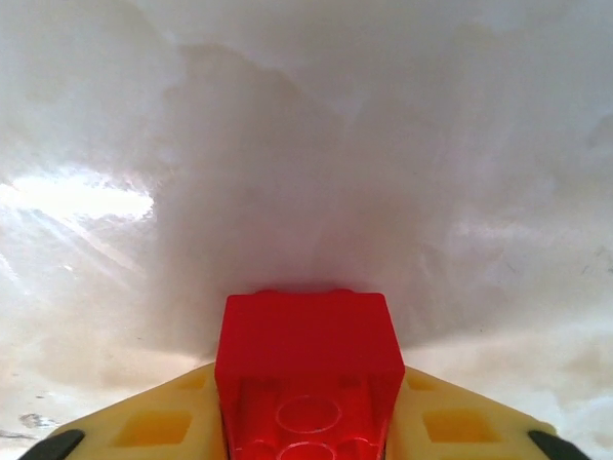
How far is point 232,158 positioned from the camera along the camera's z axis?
71 millimetres

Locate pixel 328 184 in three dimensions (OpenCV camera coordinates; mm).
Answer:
(4, -8, 75)

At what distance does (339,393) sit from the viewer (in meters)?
0.072

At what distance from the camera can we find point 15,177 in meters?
0.070

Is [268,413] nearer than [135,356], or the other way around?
[268,413]

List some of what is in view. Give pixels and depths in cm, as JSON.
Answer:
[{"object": "red brick", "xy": [310, 378], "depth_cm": 6.9}, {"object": "marble table", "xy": [386, 138], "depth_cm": 7.1}]

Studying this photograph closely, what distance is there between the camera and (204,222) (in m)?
0.078

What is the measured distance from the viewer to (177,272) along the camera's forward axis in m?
0.084

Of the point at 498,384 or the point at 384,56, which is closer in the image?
the point at 384,56

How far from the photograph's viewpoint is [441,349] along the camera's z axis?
0.102 metres

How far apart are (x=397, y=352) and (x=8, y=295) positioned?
0.266ft

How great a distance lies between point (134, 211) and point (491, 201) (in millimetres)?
69

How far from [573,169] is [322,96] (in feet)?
0.166

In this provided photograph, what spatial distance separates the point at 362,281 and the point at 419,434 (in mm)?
34

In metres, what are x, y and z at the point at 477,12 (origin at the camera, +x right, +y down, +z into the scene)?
(0.026, -0.033, 0.061)

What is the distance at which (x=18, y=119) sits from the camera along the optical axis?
0.065 m

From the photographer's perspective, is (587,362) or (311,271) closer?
(311,271)

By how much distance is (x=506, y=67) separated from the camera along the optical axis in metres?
0.066
